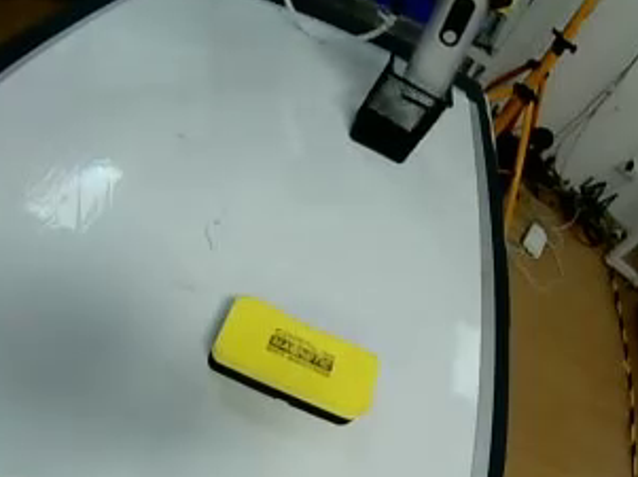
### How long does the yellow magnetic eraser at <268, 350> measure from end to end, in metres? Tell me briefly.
A ruler laid along the yellow magnetic eraser at <268, 350> would read about 0.111 m.

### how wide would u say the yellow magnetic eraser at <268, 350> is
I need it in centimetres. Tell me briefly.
The span of the yellow magnetic eraser at <268, 350> from edge to edge is 5.1 cm.

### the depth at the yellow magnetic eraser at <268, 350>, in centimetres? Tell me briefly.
The camera is separated from the yellow magnetic eraser at <268, 350> by 28.9 cm.

